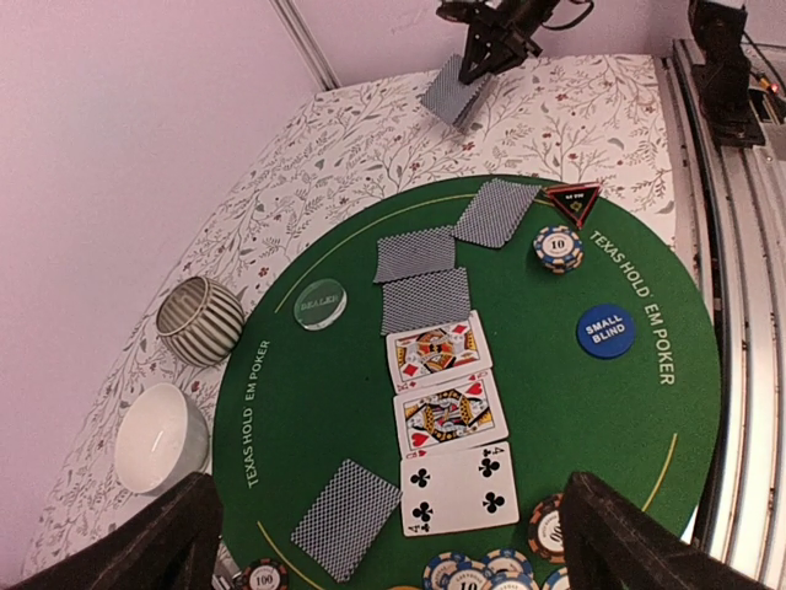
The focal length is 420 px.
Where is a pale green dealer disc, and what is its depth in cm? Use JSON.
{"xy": [321, 304], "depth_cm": 43.7}
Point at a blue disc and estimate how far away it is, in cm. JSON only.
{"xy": [607, 328], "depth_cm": 30.0}
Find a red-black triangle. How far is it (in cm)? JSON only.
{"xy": [574, 199], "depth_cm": 38.8}
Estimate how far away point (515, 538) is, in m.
0.240
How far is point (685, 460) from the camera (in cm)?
22.0
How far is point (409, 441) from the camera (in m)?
0.313
